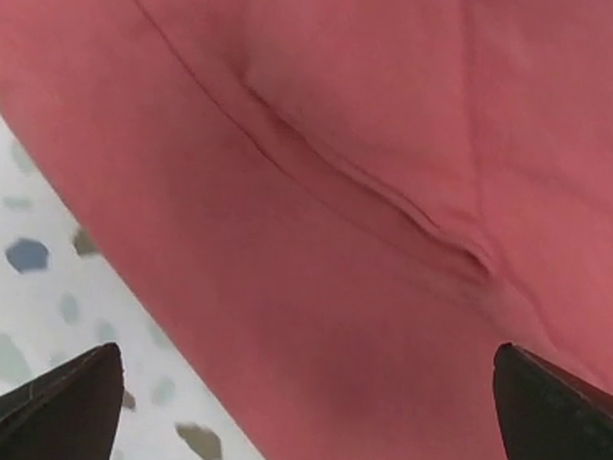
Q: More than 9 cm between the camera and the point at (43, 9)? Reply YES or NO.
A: YES
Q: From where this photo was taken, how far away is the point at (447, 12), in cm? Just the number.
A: 20.2
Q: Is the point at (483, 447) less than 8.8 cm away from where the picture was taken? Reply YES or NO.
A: NO
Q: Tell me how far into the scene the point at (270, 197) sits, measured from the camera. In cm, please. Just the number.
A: 21.2
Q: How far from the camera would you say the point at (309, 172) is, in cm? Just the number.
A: 21.0
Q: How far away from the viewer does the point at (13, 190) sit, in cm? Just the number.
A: 22.5
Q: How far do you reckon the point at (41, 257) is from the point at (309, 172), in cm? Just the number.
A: 9.9
